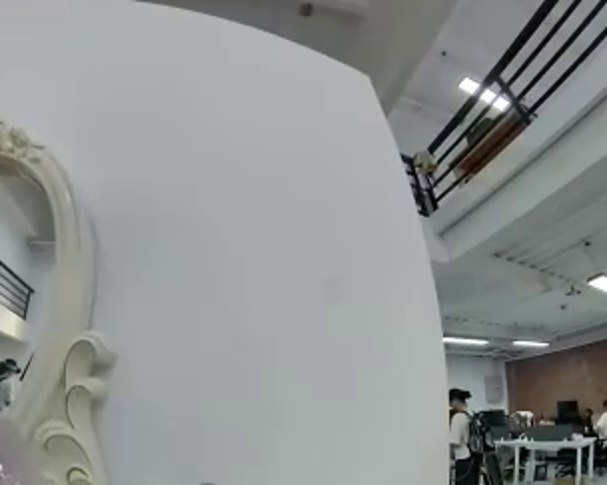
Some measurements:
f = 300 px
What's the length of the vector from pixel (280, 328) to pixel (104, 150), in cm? approximately 44.7 cm
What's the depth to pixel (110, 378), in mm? approximately 315 mm
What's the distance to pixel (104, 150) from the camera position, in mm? approximately 490 mm
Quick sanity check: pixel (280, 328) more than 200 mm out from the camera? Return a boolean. true
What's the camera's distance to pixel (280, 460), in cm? approximately 34.5 cm
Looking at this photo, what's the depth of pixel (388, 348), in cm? approximately 49.8 cm
